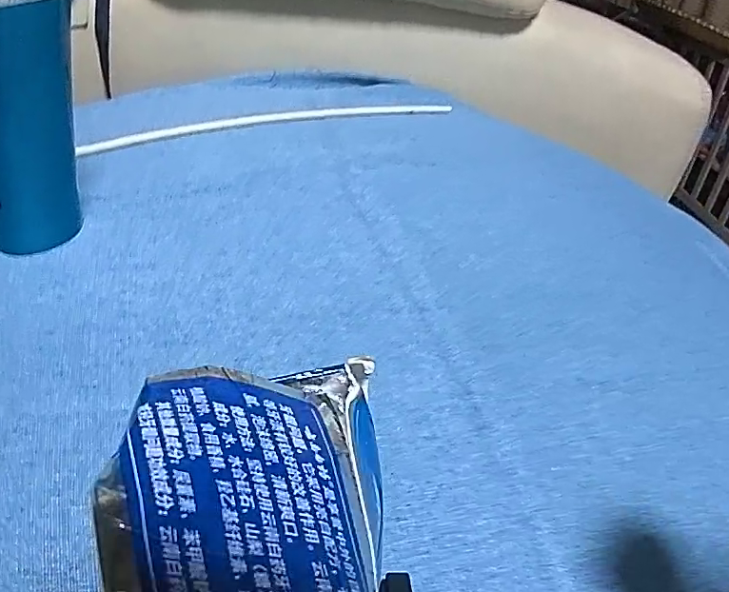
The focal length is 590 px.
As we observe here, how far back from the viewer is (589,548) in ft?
0.720

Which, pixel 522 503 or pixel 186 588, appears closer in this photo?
pixel 186 588

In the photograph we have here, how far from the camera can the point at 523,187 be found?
0.534 metres

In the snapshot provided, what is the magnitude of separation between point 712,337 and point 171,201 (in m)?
0.409

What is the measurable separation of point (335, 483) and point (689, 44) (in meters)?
2.597

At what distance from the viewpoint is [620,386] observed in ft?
1.033

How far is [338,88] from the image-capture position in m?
0.672

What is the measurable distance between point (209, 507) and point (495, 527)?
171mm

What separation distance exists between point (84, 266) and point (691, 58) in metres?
2.476

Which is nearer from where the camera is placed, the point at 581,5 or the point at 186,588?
the point at 186,588

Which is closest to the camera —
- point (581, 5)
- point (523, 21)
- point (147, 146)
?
point (147, 146)

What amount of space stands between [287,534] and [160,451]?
24 mm

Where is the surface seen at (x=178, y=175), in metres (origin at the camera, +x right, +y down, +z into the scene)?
(-0.140, -0.098, 0.429)

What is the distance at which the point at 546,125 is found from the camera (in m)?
0.772

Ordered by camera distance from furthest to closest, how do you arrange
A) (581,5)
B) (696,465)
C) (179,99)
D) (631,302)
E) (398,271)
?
(581,5), (179,99), (631,302), (398,271), (696,465)

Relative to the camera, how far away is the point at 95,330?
0.903 ft

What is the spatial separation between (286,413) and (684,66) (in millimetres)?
933

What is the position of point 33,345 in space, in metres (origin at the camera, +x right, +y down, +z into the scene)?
(-0.166, 0.016, 0.261)

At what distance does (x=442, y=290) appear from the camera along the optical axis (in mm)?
355

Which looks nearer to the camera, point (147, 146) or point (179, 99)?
point (147, 146)

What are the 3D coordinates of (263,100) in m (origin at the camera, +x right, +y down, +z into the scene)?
(-0.106, -0.216, 0.603)

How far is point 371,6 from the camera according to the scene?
2.129 ft

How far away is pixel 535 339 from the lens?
1.099ft
